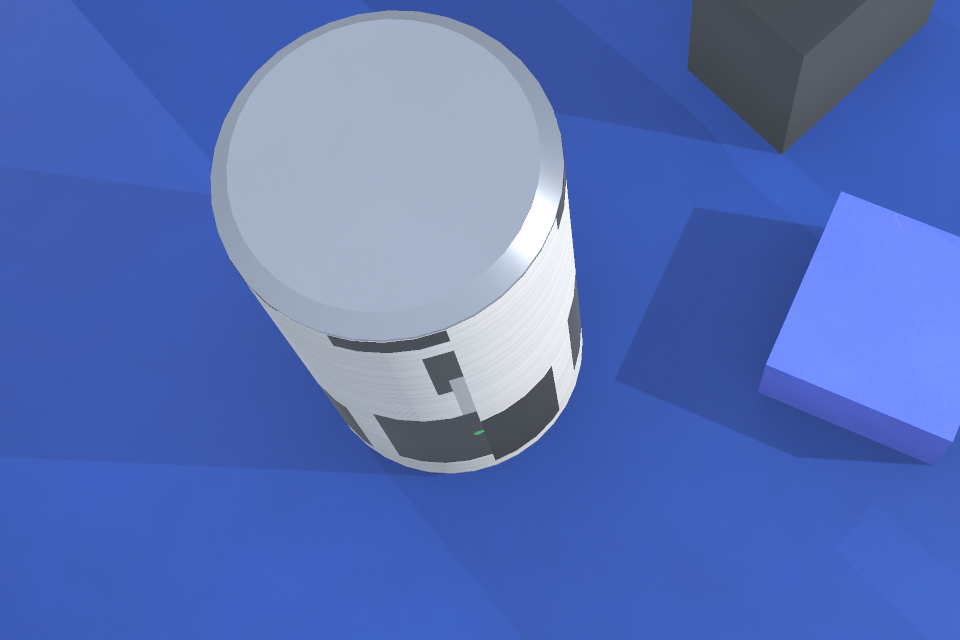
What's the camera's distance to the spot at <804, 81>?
37.3 cm

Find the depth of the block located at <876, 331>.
36.7 cm

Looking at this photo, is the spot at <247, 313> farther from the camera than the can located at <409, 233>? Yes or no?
Yes

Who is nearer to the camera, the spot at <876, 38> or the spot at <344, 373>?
The spot at <344, 373>

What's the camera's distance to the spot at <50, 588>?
39.2 cm

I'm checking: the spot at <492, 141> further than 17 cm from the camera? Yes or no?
Yes

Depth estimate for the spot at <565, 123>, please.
41.8 cm

